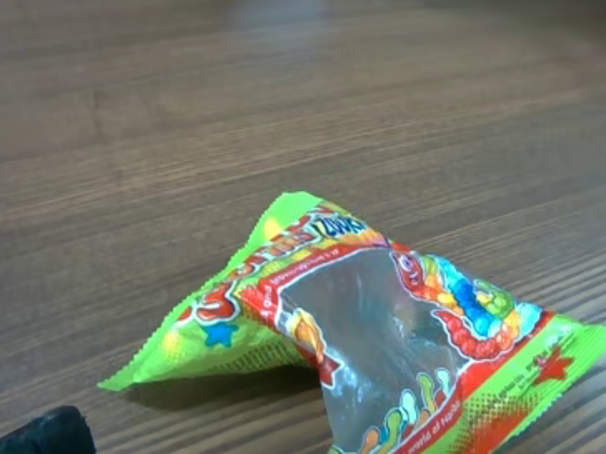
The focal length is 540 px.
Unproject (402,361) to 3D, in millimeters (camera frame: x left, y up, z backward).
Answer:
(-35, -47, -185)

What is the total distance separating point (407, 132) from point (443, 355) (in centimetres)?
19.8

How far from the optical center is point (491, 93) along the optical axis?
0.40 metres

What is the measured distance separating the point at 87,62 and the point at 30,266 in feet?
0.56

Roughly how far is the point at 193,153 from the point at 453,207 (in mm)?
156

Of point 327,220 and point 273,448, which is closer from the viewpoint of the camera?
point 273,448

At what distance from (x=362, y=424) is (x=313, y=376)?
7.4cm

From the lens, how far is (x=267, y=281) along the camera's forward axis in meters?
0.18

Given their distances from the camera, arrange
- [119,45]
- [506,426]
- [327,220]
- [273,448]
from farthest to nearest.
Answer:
[119,45]
[327,220]
[273,448]
[506,426]

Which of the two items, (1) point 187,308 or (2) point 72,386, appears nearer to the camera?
(1) point 187,308

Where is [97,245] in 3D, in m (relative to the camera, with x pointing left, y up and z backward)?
(0.099, -0.009, -0.277)

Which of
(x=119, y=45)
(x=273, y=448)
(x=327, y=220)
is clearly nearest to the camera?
(x=273, y=448)

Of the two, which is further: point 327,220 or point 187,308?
point 327,220

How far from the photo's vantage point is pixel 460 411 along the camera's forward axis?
0.19 metres

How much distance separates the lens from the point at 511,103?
0.39 m

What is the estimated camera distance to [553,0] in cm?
52.7

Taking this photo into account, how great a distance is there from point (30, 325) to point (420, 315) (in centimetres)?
16.6

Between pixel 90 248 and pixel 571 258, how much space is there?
10.11 inches

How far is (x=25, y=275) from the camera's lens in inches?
10.36

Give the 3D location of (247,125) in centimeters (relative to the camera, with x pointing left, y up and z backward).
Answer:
(3.3, 6.3, -34.8)

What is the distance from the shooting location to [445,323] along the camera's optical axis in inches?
8.06

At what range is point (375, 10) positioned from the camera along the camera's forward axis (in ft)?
1.54

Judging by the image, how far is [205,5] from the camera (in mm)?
445
